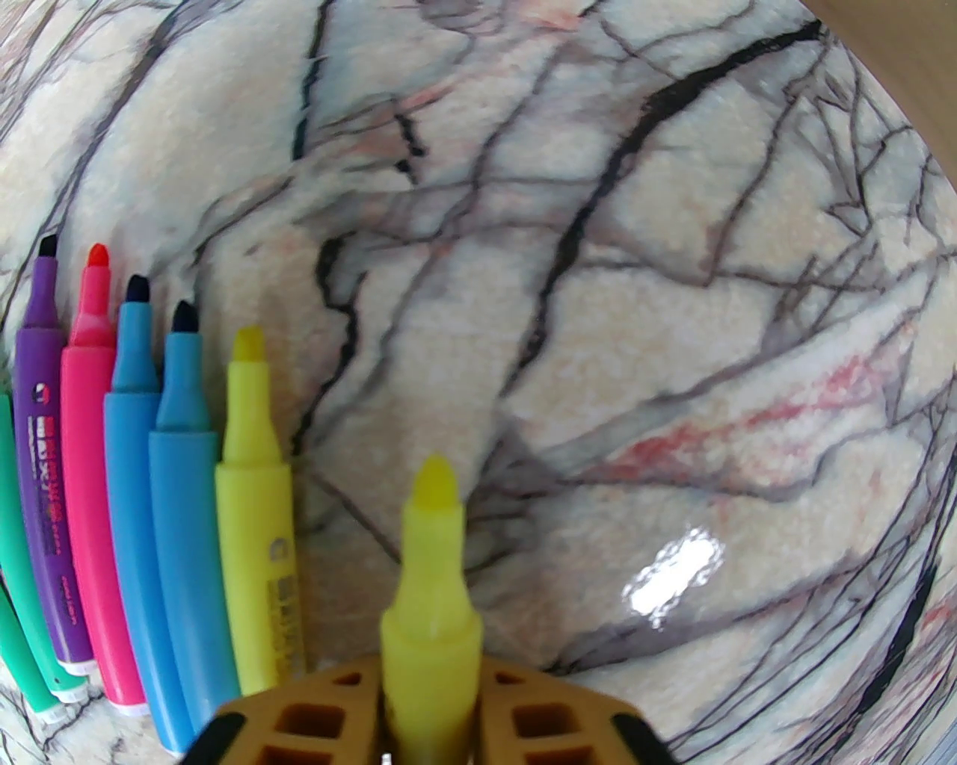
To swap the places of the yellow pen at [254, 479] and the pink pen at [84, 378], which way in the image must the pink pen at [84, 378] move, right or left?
right

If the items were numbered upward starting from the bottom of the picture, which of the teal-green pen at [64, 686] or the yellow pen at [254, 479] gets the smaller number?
the teal-green pen

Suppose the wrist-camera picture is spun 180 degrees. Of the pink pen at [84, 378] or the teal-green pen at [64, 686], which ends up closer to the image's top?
the teal-green pen

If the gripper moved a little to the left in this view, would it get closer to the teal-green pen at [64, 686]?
yes

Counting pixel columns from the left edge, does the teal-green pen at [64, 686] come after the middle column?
no

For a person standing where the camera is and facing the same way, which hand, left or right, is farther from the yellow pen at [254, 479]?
right

